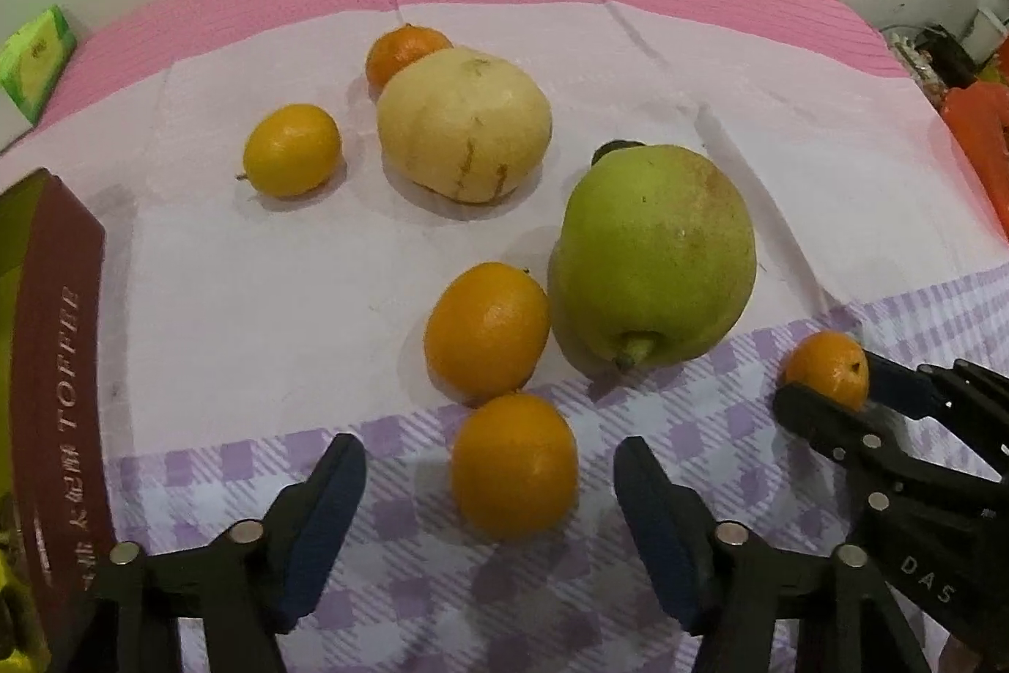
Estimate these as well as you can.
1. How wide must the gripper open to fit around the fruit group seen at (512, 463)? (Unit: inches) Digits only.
1.3
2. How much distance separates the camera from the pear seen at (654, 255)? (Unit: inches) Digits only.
4.0
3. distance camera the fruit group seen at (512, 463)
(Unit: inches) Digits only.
4.2
